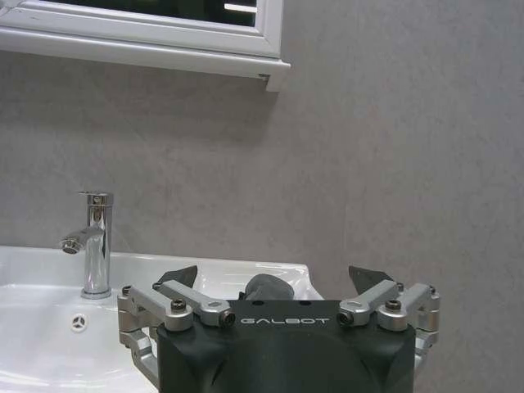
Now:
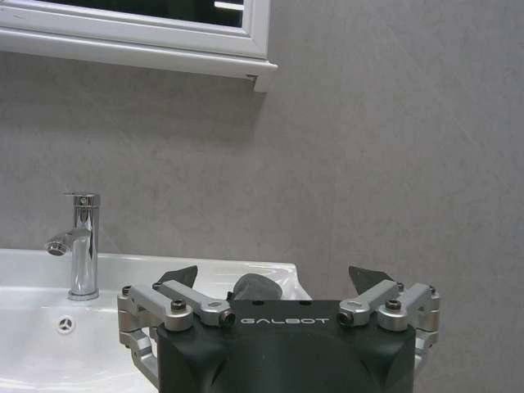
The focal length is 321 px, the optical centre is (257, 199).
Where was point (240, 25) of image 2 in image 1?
[253, 25]
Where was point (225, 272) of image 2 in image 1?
[236, 272]
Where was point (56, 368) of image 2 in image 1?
[70, 365]
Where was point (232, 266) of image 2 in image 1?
[243, 266]
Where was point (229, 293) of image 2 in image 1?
[241, 293]
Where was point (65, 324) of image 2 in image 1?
[79, 322]
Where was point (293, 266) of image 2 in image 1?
[305, 267]
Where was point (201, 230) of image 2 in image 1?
[213, 230]
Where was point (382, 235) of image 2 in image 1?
[396, 236]
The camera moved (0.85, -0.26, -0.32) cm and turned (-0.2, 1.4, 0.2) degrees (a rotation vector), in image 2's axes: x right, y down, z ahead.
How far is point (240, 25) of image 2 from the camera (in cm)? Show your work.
Same point in image 1: (253, 25)
Lens distortion: small
Corrected for the turn = (253, 25) rotated by (0.2, -1.4, -0.2) degrees = (245, 23)
Shift in x = 245 - 240 = 5 px, too small to triangulate
Depth by eye ~ 58.6 cm
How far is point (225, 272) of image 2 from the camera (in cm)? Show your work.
Same point in image 1: (236, 272)
Lens distortion: small
Corrected for the turn = (236, 272) rotated by (0.2, -1.4, -0.2) degrees = (228, 271)
Shift in x = 228 - 225 = 3 px, too small to triangulate
Depth by eye ~ 65.2 cm
